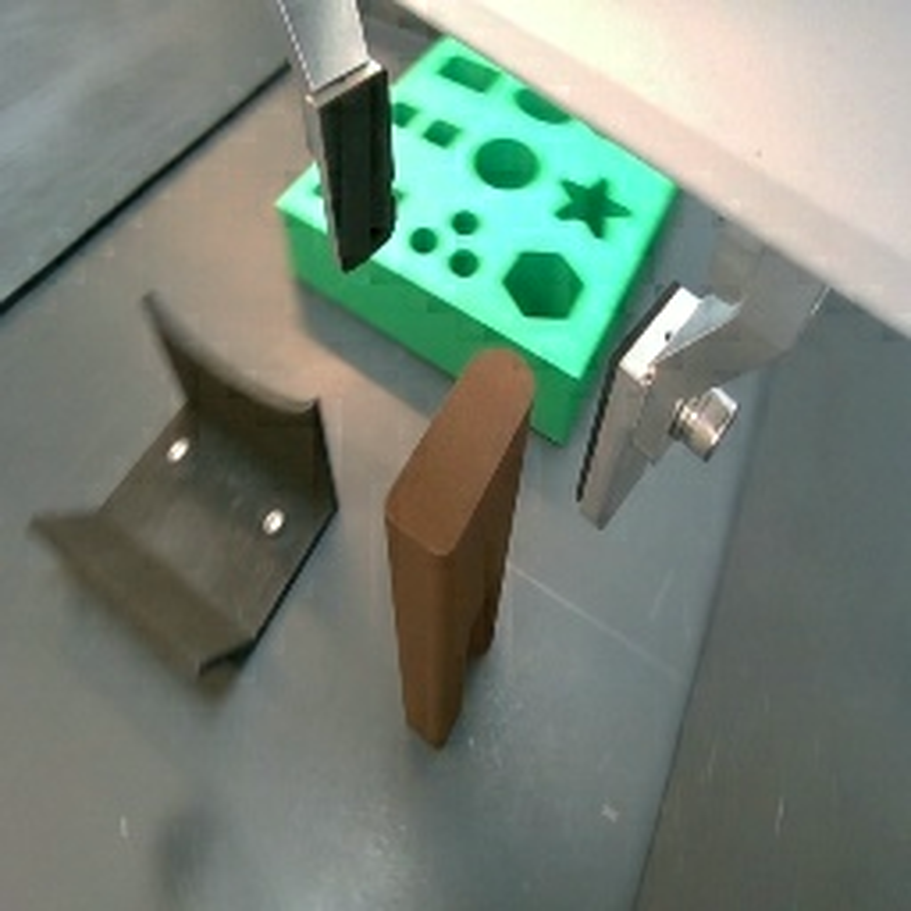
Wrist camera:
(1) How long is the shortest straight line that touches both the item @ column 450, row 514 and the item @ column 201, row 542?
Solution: 8.4 cm
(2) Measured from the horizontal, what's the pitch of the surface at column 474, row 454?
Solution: 0°
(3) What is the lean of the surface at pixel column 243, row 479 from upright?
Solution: 89°
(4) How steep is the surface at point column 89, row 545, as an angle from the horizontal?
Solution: 51°
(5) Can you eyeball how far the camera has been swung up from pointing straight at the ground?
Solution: 36°
